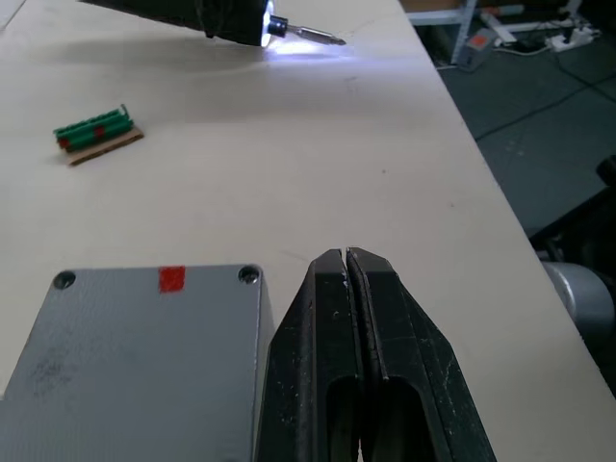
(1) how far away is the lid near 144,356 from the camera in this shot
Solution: Approx. 0.117 m.
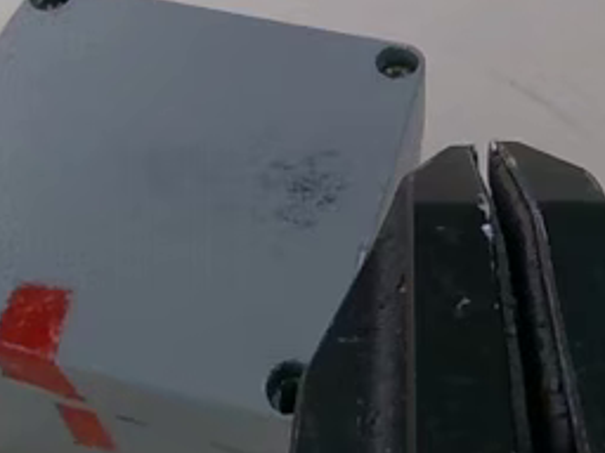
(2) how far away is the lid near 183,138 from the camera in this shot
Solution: Approx. 0.154 m.
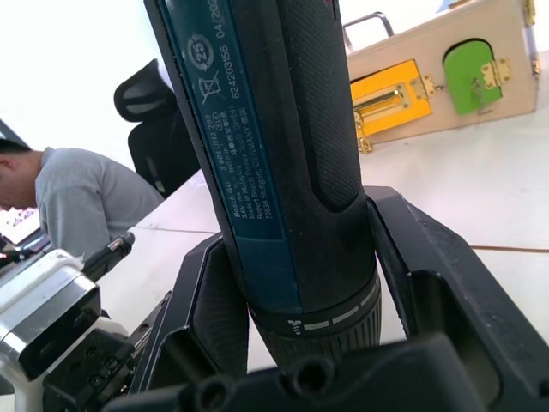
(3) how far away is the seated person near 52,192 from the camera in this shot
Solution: Approx. 0.849 m.
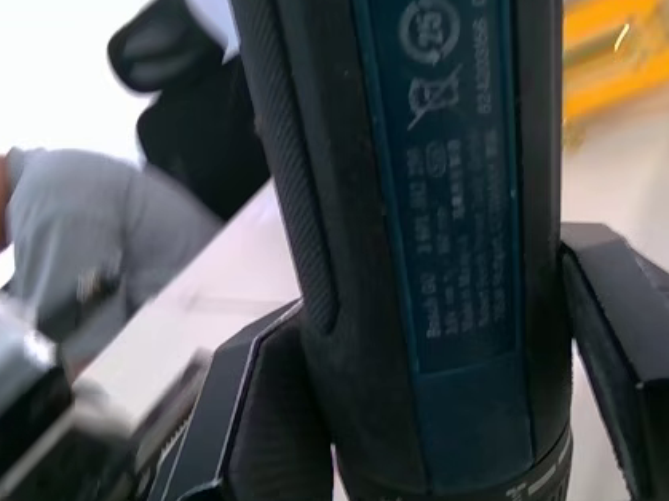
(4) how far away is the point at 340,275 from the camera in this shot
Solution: Approx. 0.066 m.
